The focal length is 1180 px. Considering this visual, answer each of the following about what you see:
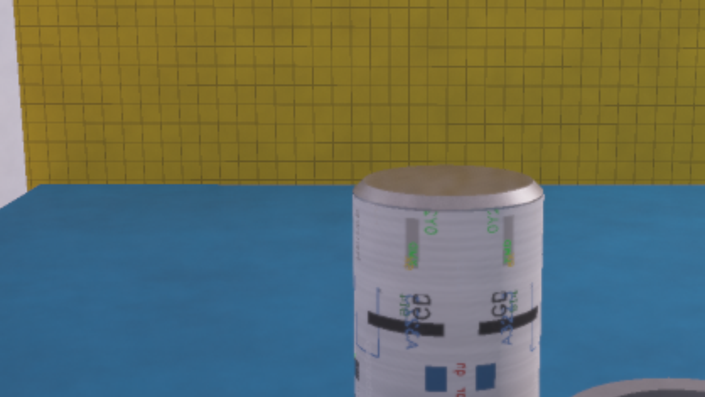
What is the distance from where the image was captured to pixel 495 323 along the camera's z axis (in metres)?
0.434

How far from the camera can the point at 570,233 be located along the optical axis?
2.768 feet

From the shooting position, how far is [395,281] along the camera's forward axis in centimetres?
43.5

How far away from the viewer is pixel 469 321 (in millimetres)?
431

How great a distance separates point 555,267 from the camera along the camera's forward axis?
0.752 metres

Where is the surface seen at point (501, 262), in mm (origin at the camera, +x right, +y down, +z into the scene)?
(55, 24, 431)

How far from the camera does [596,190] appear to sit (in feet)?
3.291

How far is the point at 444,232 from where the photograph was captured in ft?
1.392

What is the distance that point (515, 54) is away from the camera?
3.302 ft
